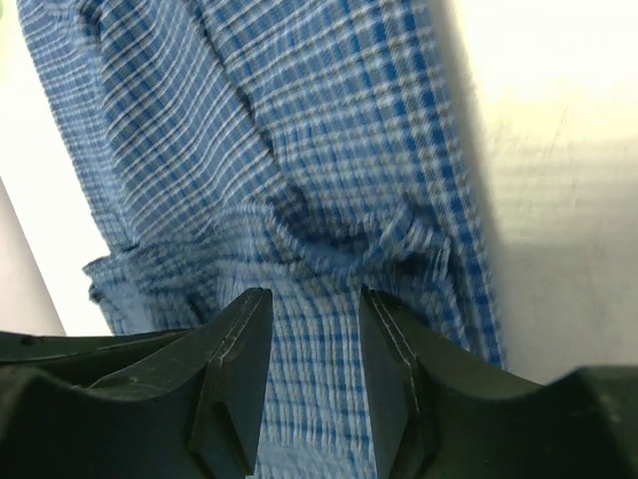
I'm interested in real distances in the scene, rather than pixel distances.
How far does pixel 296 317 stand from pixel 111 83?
12.7 centimetres

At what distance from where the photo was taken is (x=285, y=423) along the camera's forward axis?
0.18m

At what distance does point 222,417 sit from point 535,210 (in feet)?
0.28

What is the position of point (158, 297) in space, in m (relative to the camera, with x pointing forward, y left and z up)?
(0.231, 0.082, -0.030)

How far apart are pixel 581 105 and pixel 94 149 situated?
255 mm

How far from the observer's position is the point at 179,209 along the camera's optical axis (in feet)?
0.64

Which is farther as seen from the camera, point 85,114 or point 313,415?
point 85,114

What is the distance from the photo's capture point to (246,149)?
0.499 feet

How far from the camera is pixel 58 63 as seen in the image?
256 millimetres

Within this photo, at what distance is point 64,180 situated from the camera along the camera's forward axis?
1.332 ft

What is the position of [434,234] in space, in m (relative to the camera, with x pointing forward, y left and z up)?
(0.111, -0.028, 0.001)

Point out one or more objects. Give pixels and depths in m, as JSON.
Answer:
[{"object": "cloth", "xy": [237, 100], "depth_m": 0.149}]

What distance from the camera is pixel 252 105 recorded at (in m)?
0.15

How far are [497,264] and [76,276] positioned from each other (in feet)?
1.67

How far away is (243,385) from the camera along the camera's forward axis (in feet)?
0.32

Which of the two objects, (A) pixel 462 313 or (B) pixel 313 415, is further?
(B) pixel 313 415

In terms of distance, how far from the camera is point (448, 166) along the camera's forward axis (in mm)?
106

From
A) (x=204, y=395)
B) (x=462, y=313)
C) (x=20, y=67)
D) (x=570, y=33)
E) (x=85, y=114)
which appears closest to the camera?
(x=204, y=395)
